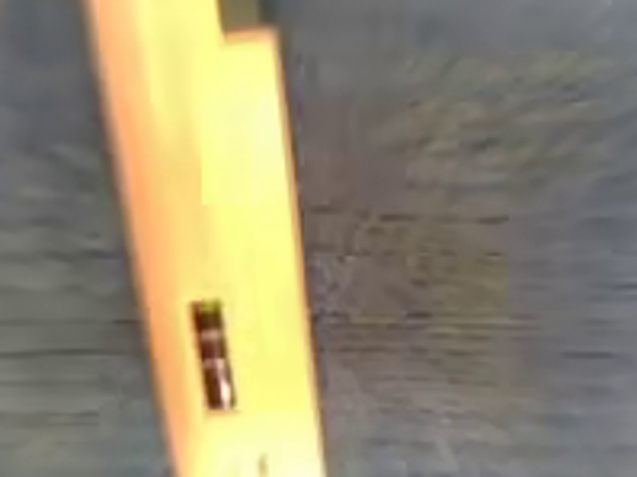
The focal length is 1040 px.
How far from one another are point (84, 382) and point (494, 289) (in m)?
0.094

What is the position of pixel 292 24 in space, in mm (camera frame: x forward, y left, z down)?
(213, 5, -42)

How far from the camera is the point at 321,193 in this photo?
0.721 feet

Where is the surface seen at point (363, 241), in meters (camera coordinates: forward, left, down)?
(0.221, -0.010, 0.001)

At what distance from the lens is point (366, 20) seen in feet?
0.692

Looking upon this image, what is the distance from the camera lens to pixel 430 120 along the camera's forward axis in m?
0.213

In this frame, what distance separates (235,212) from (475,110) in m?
0.053

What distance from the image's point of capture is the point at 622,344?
21.7 centimetres

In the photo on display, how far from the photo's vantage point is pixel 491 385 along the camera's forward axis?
0.732ft

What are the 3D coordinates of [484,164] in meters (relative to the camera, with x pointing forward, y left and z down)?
(0.214, -0.034, -0.014)

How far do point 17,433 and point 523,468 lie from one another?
0.117 metres

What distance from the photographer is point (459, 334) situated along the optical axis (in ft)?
0.728

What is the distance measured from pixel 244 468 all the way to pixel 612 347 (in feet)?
0.269

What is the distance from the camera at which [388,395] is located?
0.745 feet

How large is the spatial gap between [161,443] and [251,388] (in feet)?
0.135

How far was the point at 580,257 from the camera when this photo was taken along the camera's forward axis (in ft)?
0.704

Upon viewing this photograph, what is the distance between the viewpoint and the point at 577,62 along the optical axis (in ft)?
0.678
